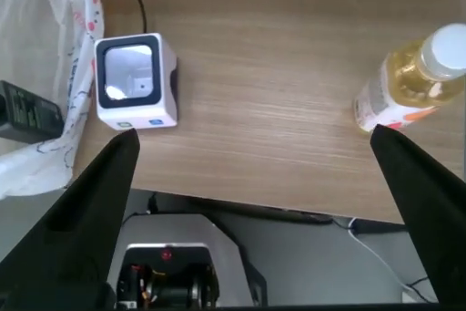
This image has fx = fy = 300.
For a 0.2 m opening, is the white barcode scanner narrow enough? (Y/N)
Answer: Y
